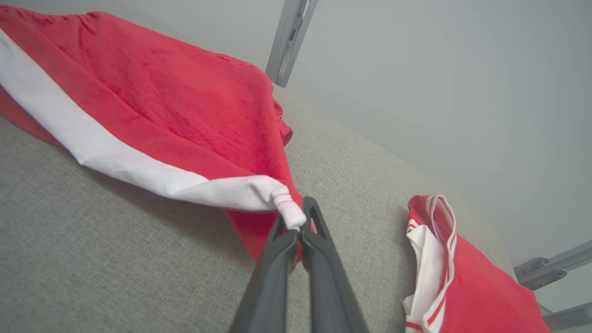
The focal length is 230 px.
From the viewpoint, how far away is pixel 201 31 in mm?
653

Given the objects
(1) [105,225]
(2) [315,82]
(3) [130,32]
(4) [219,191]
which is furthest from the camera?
(2) [315,82]

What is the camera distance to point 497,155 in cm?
54.7

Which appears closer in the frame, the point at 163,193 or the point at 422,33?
the point at 163,193

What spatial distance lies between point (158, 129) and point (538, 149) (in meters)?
0.744

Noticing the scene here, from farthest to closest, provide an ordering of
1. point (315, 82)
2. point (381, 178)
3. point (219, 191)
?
point (315, 82)
point (381, 178)
point (219, 191)

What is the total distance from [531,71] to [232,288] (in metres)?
0.667

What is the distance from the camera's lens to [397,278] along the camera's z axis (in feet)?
0.650

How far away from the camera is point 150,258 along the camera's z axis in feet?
0.456

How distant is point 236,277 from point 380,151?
31.4 centimetres

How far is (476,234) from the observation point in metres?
0.318

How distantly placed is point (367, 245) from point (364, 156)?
159mm

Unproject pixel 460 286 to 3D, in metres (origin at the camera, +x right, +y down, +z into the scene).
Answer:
(0.139, 0.085, 0.189)

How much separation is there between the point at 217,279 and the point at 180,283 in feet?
0.070

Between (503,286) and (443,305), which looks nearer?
(443,305)

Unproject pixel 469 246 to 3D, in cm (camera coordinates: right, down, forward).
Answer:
(18.8, 6.5, 24.3)

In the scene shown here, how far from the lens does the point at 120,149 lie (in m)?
0.145

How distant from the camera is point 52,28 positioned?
164mm

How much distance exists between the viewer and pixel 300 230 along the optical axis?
0.082 meters

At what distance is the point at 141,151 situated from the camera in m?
0.145

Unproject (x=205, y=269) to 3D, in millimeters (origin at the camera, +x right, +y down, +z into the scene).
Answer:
(-58, 54, 146)

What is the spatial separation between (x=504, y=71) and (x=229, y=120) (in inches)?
23.41
